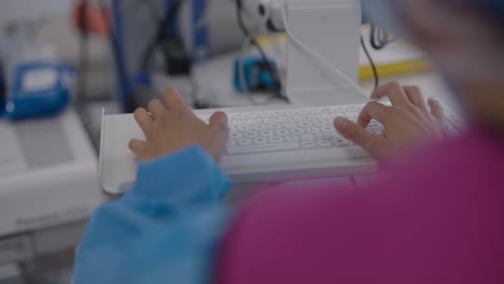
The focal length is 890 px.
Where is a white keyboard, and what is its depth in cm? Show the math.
Pixel: (295, 128)
Opposite edges: (231, 135), (457, 117)
Size in the image = sqrt((457 - 231)^2 + (135 - 117)^2) = 227 px
Real size: about 31.6 cm
Distance = focal length * real size / size in the image = 890 * 31.6 / 227 = 123.9 cm
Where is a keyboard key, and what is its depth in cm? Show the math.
Pixel: (262, 148)
Opposite edges: (227, 151), (298, 145)
Size in the image = sqrt((298 - 227)^2 + (151 - 145)^2) = 71 px
Real size: about 9.6 cm
Distance = focal length * real size / size in the image = 890 * 9.6 / 71 = 120.3 cm
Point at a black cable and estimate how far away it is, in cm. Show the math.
Pixel: (371, 62)
Opposite edges: (361, 36), (378, 84)
Size in the image = sqrt((378 - 361)^2 + (84 - 36)^2) = 51 px
Real size: about 9.1 cm
Distance = focal length * real size / size in the image = 890 * 9.1 / 51 = 158.8 cm
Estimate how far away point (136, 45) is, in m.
2.075
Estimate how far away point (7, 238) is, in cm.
168.4
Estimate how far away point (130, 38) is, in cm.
206.7
